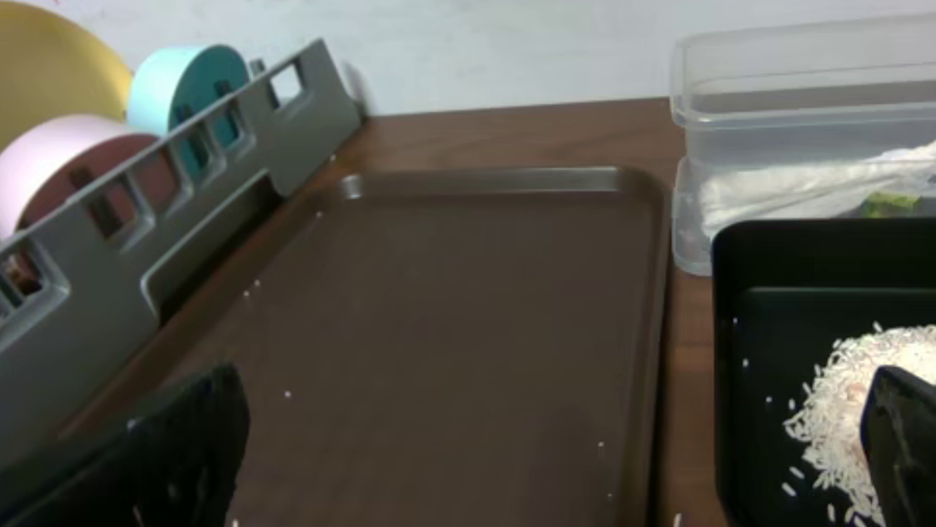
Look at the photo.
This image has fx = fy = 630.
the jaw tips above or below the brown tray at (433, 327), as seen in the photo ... below
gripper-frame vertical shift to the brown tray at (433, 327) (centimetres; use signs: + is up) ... -15.5
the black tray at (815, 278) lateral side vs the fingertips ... right
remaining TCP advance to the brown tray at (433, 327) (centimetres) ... 23.2
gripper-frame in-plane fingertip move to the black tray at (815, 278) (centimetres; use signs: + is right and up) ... (14.7, -11.6)
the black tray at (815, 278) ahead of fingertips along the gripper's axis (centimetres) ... 22.4
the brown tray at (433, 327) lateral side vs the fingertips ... left
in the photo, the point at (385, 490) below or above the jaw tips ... below
